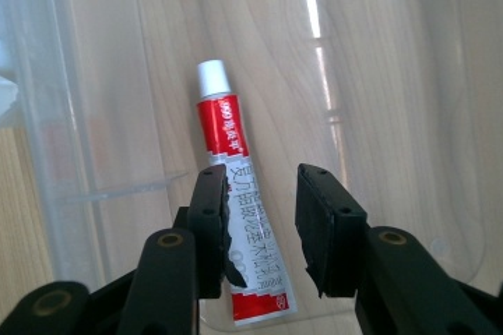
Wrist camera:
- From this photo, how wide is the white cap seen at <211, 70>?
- 1.2 cm
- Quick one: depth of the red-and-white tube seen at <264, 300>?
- 15.1 cm
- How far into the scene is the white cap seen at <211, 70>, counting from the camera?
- 14.0 cm
